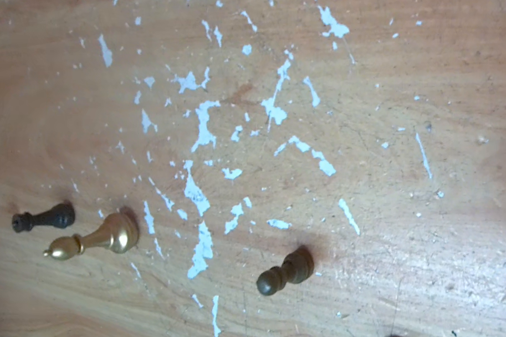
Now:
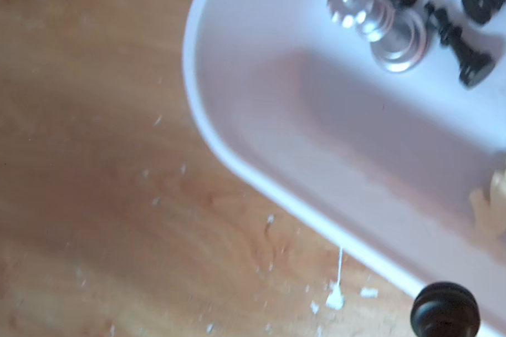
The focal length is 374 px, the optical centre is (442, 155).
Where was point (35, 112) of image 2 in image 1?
out of view
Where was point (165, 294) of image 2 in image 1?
out of view
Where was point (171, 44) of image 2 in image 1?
out of view
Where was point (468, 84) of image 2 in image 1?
out of view
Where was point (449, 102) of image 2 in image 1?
out of view
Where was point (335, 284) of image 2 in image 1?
out of view
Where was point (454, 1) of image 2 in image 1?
out of view
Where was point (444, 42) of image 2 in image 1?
out of view
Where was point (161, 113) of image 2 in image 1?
out of view
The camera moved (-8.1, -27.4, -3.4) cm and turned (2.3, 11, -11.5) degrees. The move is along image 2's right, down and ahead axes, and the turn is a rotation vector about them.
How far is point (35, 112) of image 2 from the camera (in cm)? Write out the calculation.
Same point in image 1: out of view, so can't triangulate
Depth by eye ≈ 25.3 cm
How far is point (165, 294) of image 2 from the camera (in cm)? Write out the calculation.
Same point in image 1: out of view, so can't triangulate
Depth by eye ≈ 23.8 cm
